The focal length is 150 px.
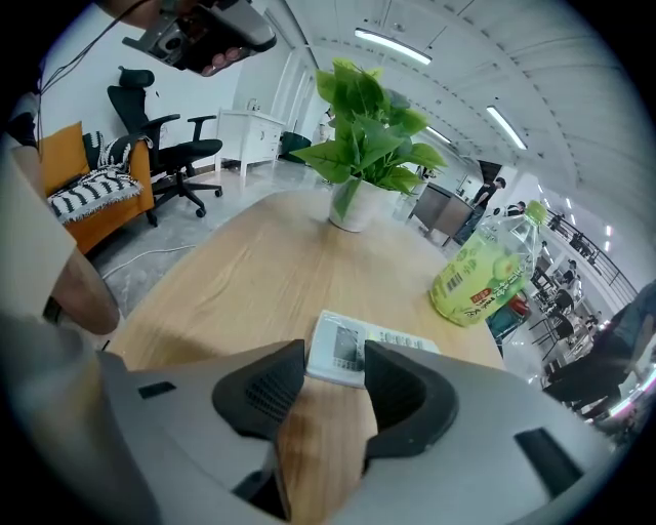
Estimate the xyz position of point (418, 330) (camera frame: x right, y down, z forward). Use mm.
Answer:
(109, 82, 168)

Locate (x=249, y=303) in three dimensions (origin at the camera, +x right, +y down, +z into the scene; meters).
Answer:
(-0.074, 0.035, 0.130)

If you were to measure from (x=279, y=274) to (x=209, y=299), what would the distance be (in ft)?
0.25

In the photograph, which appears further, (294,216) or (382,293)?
(294,216)

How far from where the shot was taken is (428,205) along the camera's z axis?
2.16 meters

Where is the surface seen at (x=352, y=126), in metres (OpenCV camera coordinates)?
(0.029, -0.185, 0.165)

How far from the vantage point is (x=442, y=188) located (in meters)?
1.89

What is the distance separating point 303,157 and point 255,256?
13.6 centimetres

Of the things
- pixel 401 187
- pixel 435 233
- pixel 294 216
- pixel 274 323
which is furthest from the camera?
pixel 435 233

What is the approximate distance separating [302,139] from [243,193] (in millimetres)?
2841

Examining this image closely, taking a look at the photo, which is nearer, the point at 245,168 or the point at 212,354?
the point at 212,354

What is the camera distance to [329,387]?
100mm

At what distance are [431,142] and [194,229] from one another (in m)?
6.90

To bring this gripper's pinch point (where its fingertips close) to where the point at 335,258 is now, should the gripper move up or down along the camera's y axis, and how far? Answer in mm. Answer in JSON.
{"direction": "up", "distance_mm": 62}

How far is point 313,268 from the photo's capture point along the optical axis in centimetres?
19.2

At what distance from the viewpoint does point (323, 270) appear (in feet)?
0.64

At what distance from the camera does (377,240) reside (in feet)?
1.03

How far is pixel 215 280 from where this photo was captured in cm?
13.2

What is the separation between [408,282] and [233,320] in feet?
0.80

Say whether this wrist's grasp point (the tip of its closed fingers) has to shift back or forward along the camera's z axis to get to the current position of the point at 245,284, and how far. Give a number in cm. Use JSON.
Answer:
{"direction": "forward", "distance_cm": 3.6}

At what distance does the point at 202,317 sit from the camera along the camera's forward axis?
10.3cm

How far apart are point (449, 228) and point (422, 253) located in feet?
7.54

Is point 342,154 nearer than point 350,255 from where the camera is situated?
Yes

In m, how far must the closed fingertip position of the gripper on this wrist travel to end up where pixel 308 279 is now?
0.08

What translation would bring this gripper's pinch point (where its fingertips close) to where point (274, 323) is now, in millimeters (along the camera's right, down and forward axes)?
(-42, -2, 19)

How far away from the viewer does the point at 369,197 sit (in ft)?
0.79

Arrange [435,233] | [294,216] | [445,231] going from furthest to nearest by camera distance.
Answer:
[435,233] → [445,231] → [294,216]
